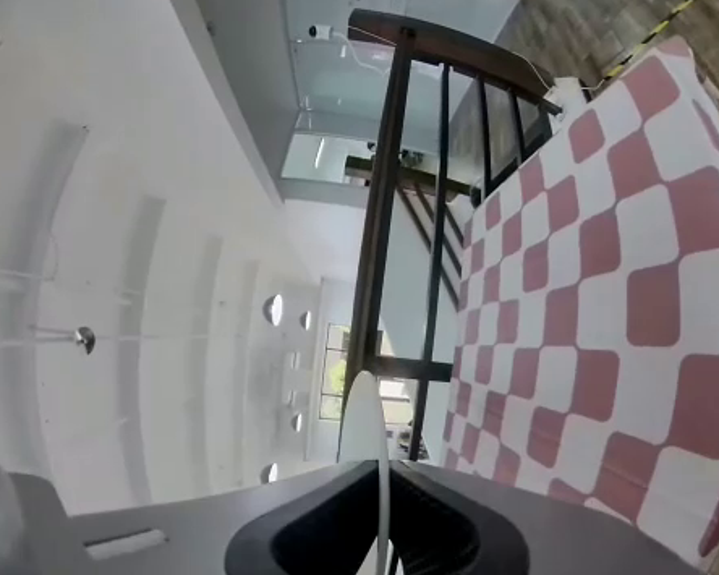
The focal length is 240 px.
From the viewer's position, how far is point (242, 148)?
2.008m

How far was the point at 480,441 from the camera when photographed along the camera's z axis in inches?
15.80

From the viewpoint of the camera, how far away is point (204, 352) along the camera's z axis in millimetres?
3696

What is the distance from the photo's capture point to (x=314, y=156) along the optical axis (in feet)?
12.534

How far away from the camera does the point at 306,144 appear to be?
150.78 inches

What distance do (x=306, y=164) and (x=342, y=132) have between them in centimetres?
75.9

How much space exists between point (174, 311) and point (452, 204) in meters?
3.790

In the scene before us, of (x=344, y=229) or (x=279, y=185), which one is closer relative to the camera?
(x=279, y=185)

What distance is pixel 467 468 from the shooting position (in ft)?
1.353

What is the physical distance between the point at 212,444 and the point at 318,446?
9.546 feet

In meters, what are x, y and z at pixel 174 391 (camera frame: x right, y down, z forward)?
(-2.784, 1.389, 2.975)

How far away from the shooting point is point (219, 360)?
13.254 ft

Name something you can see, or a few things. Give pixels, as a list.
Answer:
- plate [365, 434]
- checked table [629, 305]

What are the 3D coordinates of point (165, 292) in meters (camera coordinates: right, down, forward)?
(-2.596, -0.034, 2.907)

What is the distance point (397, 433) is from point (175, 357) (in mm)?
5294

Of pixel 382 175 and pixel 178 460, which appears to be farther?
pixel 178 460

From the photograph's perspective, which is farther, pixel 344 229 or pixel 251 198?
pixel 344 229

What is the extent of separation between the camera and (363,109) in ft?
11.954
